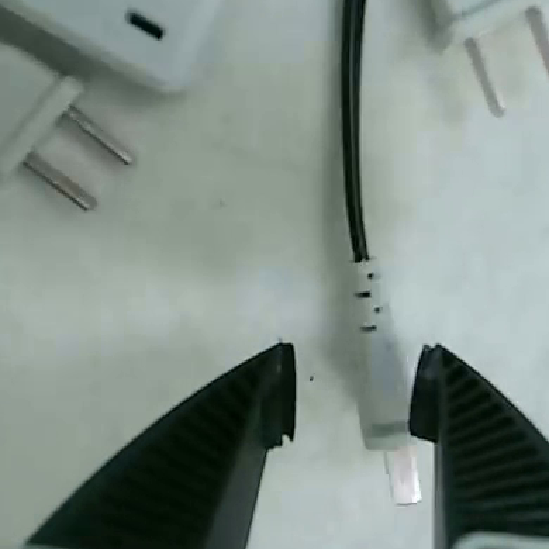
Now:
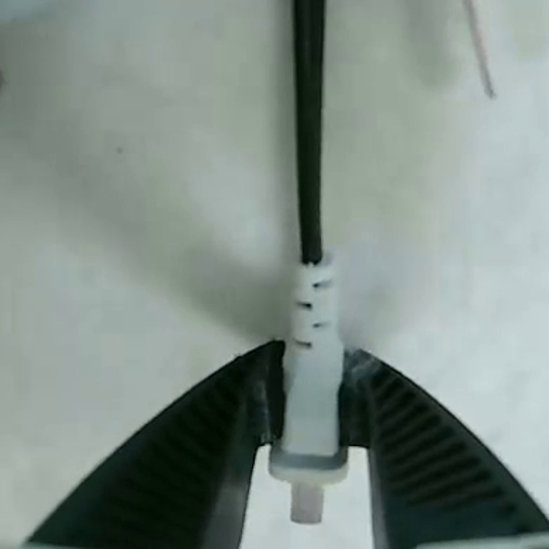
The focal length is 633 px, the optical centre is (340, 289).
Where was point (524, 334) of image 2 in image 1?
[545, 312]
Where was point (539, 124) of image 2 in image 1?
[529, 141]
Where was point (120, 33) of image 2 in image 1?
[228, 112]
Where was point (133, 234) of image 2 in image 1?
[230, 270]
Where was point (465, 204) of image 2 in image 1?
[485, 209]
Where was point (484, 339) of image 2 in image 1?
[515, 322]
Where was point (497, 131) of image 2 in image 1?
[501, 150]
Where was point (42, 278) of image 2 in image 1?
[152, 321]
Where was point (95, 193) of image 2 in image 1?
[201, 239]
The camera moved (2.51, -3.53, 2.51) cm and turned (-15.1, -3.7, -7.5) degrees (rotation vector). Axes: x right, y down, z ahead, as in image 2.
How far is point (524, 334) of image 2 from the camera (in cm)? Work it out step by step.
Same point in image 1: (545, 312)
Lens distortion: small
With the camera's turn undone = (545, 312) rotated by (15.1, 3.7, 7.5) degrees = (602, 173)
Shift in y = 173 - 334 = -161 px
Pixels from centre = 173 - 289 = -116 px
Depth = (focal length * move down - pixels from centre * move ahead) / shift = (633 * (-3.53) - (-116) * 2.51) / (-161) = (-2234.49 - (-291.16)) / (-161) = -1943.33 / (-161) = 12.1 cm
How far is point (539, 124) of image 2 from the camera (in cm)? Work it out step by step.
Same point in image 1: (529, 141)
Lens distortion: small
With the camera's turn undone = (529, 141) rotated by (15.1, 3.7, 7.5) degrees = (628, -23)
Shift in y = -23 - 124 = -147 px
Pixels from centre = -23 - 289 = -312 px
Depth = (focal length * move down - pixels from centre * move ahead) / shift = (633 * (-3.53) - (-312) * 2.51) / (-147) = (-2234.49 - (-783.12)) / (-147) = -1451.37 / (-147) = 9.9 cm
